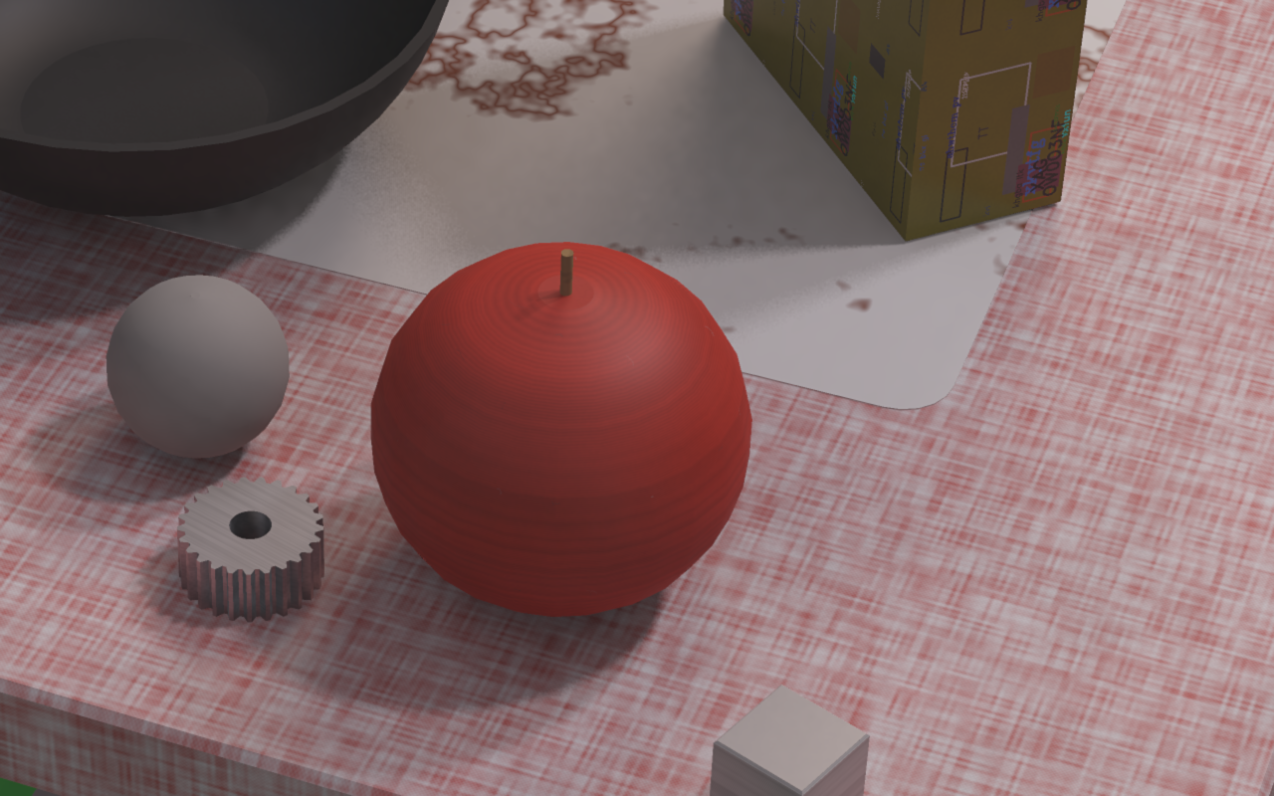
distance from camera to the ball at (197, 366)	880 mm
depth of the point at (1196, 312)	960 mm
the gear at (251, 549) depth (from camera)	865 mm
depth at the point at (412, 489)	839 mm
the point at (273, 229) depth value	970 mm
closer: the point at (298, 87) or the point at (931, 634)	The point at (931, 634)
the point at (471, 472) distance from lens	828 mm
